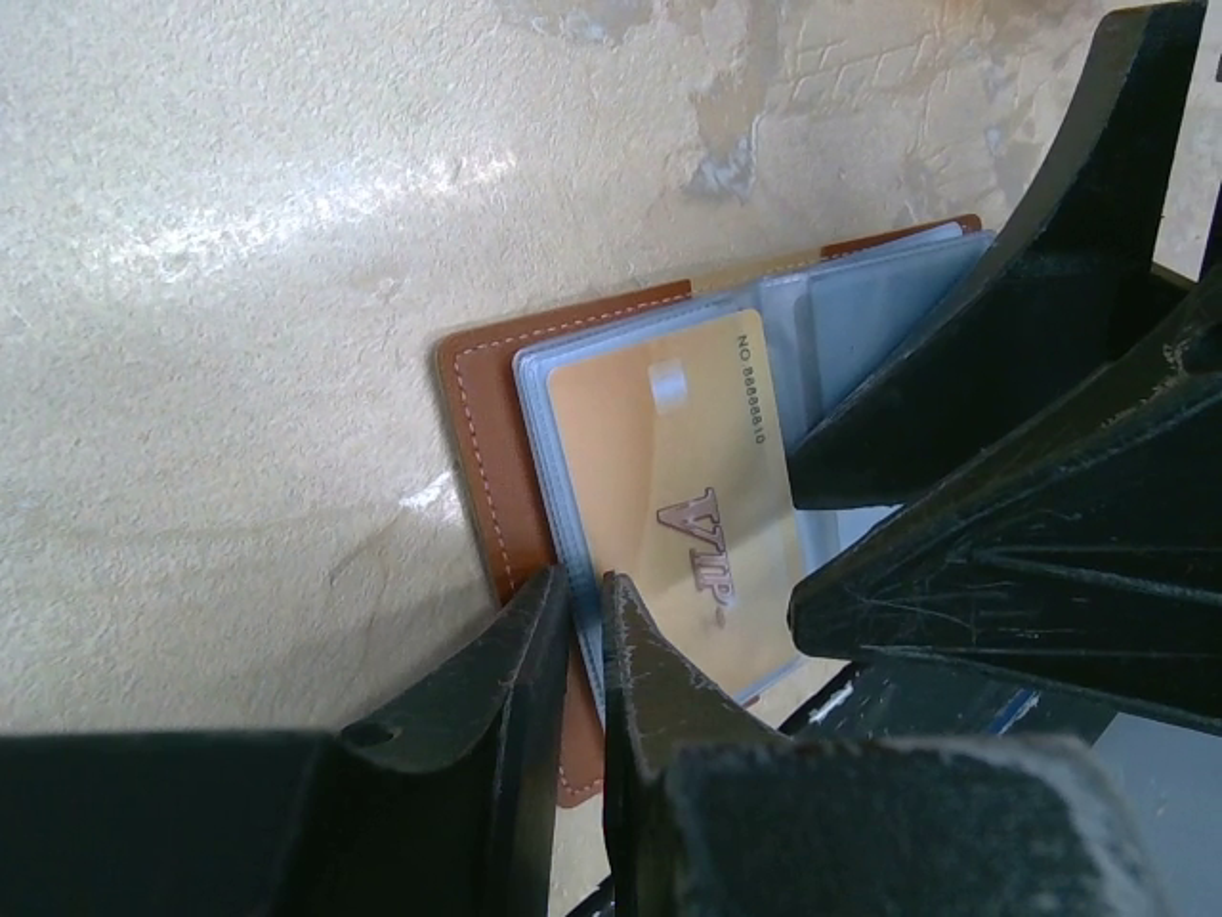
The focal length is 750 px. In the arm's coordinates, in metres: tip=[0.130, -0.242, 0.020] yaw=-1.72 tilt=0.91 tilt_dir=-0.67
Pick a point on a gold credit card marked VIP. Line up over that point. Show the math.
Gold credit card marked VIP: pixel (688, 507)
Spot straight below the gripper: (582, 587)
Error right in the picture ≈ 0.025 m
Error up in the picture ≈ 0.015 m
Picture right, in the arm's axes = (cos(yaw), sin(yaw)) = (cos(-1.72), sin(-1.72)) = (-0.149, -0.989)
Picture up, in the arm's axes = (-sin(yaw), cos(yaw)) = (0.989, -0.149)
Move = error right · picture right + error up · picture up = 0.025 · (-0.149, -0.989) + 0.015 · (0.989, -0.149) = (0.011, -0.027) m
Target = tip + move = (0.130, -0.242) + (0.011, -0.027) = (0.141, -0.269) m
Length of the move = √(0.011² + (-0.027)²) = 0.029 m
Lined up already (within 0.02 m)? 0.029 ≥ 0.02, so no
